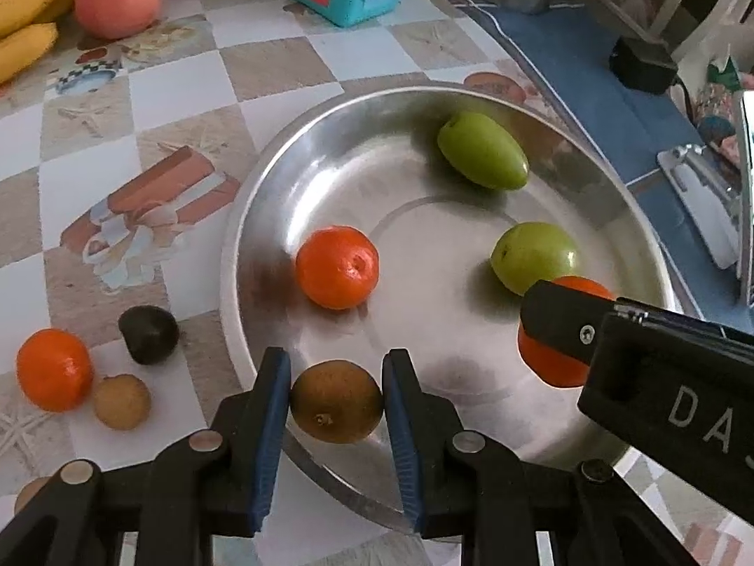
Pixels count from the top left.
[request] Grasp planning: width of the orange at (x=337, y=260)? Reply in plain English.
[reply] About 1.4 inches across.
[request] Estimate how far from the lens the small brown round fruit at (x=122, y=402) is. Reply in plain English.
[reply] About 6.0 inches.
